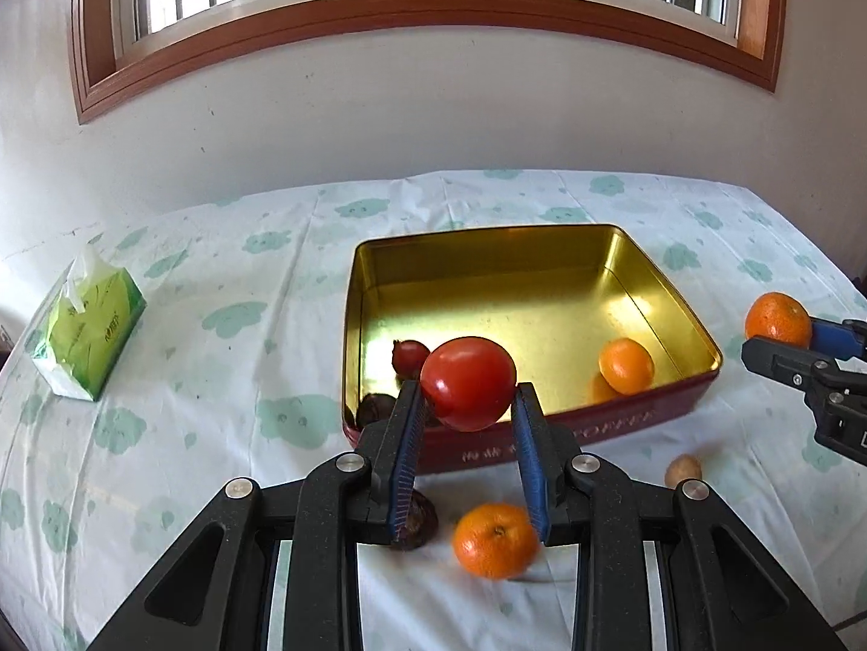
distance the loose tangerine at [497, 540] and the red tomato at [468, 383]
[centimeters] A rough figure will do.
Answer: Roughly 9 centimeters.
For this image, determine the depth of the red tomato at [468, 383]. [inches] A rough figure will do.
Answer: Approximately 4 inches.
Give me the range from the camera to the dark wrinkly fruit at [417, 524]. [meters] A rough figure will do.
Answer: 0.16 meters, roughly.
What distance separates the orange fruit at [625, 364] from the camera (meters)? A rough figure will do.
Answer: The depth is 0.23 meters.
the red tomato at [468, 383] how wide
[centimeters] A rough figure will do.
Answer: 3 centimeters
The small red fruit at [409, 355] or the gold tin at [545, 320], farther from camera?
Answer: Farther: the gold tin
